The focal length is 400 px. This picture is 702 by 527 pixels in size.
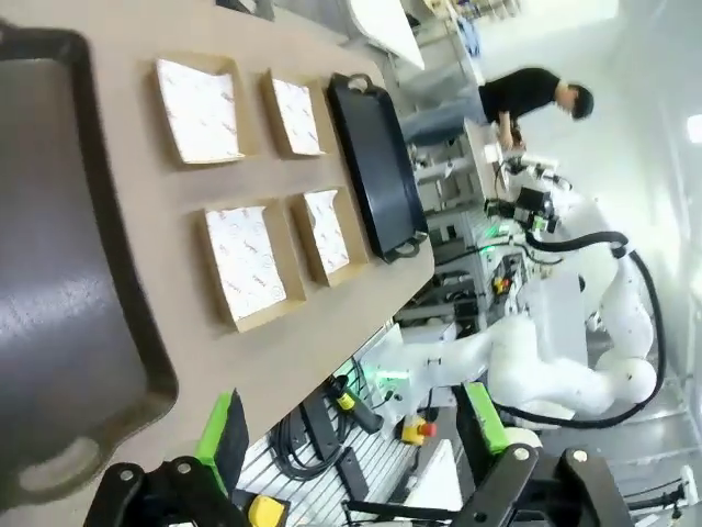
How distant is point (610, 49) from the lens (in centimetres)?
295.8

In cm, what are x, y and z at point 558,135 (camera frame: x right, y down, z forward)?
(218.6, -139.8, 362.2)

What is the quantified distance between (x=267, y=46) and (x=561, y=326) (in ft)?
7.242

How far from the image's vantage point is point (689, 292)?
8.893 feet

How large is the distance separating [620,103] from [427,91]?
2.058 metres

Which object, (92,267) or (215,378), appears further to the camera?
(215,378)

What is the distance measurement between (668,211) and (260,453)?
4.040 metres

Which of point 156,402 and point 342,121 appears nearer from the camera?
point 156,402

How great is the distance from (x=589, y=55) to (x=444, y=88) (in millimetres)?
1632

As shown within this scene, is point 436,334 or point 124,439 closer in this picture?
point 124,439

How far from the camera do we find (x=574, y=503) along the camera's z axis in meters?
0.078

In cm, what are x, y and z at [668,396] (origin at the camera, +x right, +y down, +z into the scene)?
(325.7, 131.1, 298.0)

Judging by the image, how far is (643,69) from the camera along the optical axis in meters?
2.502

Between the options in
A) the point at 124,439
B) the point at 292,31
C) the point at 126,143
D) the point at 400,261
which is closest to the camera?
the point at 124,439

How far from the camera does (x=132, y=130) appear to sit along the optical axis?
35.9 cm

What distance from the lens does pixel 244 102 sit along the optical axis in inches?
19.67

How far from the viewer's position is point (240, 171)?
1.619ft

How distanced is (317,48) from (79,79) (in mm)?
541

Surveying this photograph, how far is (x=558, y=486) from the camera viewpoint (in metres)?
0.083

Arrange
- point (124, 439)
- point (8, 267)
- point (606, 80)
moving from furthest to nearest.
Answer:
point (606, 80) > point (124, 439) > point (8, 267)

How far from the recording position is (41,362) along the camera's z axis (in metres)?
0.249

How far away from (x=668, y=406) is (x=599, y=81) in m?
3.389

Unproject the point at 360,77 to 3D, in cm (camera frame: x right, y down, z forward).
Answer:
(2.2, -43.2, 82.8)
